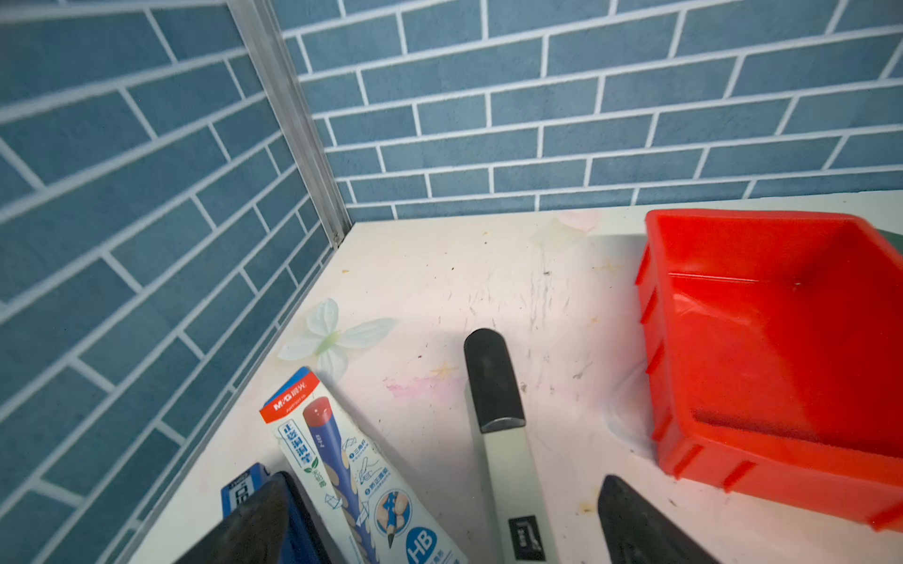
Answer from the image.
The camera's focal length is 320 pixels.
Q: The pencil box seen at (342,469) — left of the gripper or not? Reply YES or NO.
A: YES
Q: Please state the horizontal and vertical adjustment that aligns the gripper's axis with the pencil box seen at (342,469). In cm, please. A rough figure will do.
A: left by 6 centimeters, then down by 10 centimeters
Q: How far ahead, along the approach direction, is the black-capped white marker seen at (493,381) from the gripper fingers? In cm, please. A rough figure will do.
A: 8 centimeters
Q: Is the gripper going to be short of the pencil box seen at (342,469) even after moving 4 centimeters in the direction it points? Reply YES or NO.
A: YES
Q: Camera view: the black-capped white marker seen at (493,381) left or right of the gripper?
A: right
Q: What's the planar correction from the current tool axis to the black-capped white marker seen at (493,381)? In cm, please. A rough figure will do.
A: right by 3 centimeters, then down by 4 centimeters
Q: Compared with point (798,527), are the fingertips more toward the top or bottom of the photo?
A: top
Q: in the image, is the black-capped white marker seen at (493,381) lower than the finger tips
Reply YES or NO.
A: NO
